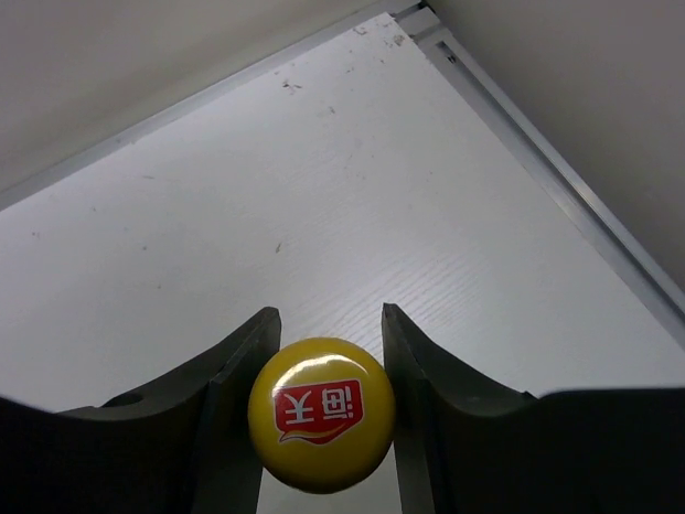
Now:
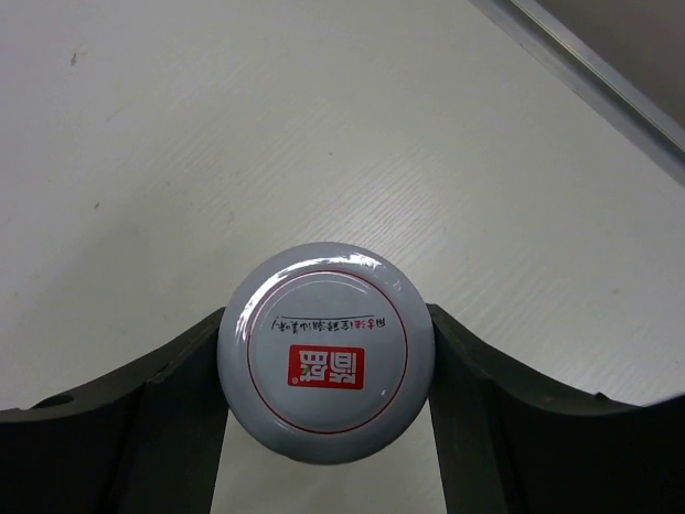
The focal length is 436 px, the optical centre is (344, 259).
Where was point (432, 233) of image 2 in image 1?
hidden
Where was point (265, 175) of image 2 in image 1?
hidden
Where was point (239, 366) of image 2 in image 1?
moved
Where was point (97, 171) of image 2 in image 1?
hidden
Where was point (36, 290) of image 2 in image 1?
hidden
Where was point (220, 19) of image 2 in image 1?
[397, 241]
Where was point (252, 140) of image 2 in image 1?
hidden
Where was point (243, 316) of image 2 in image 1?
moved
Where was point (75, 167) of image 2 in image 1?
hidden
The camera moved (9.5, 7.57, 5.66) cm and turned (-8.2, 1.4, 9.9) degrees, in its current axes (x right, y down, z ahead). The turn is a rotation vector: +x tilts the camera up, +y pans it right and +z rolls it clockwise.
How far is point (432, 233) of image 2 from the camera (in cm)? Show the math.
Match in image 1: hidden, so can't triangulate
Estimated depth ~ 22.2 cm
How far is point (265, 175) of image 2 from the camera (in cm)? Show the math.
Match in image 1: hidden, so can't triangulate
Estimated depth ~ 22.9 cm
